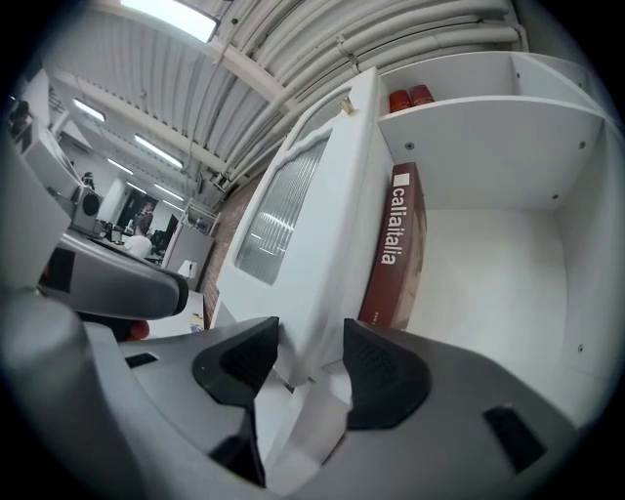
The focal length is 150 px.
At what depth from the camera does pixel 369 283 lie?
14.6cm

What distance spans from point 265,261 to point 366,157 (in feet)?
0.58

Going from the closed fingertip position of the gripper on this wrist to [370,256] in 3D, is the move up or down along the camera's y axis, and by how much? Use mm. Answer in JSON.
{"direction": "up", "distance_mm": 46}

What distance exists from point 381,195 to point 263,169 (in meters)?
2.13

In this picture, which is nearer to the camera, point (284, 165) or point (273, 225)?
point (273, 225)

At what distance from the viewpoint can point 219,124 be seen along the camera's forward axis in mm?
1511

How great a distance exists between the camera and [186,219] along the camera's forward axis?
209.7 cm

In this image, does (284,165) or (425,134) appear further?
(284,165)

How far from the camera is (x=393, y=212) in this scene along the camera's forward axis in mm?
152

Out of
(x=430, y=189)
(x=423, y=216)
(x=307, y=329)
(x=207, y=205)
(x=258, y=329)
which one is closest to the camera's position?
(x=258, y=329)

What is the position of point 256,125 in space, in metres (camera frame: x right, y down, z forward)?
(-0.526, -1.169, 1.095)

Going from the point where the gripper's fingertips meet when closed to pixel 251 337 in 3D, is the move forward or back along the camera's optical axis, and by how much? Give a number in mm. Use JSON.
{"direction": "back", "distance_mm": 39}

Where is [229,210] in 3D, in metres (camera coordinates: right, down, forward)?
(-1.436, -0.678, 2.304)

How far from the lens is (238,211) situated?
69.50 inches

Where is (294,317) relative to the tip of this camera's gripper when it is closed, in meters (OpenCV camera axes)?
(-0.006, -0.002, -0.002)

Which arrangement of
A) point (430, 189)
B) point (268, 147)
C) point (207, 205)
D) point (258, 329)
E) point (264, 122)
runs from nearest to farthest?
1. point (258, 329)
2. point (430, 189)
3. point (264, 122)
4. point (268, 147)
5. point (207, 205)

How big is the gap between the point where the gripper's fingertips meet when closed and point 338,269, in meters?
0.05

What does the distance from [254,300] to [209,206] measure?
4.82 m

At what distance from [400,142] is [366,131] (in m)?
0.09

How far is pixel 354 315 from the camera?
131 mm

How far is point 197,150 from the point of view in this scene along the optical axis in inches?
76.22

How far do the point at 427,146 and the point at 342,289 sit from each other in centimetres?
24.6

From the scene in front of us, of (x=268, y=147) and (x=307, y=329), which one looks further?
(x=268, y=147)

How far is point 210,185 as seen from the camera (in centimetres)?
274.4

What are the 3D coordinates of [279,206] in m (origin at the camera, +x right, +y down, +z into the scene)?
(-0.053, -0.070, 0.232)

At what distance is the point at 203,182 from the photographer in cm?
270.0

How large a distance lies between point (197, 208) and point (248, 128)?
1598 millimetres
